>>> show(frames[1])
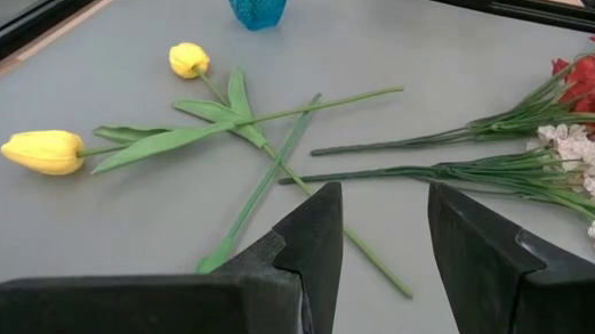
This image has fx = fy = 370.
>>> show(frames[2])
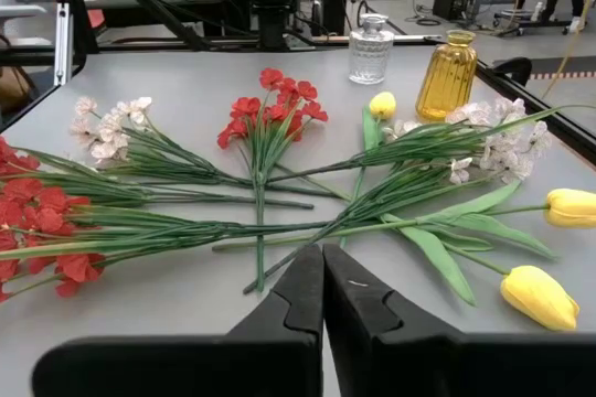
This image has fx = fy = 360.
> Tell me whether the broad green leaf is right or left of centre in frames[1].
left
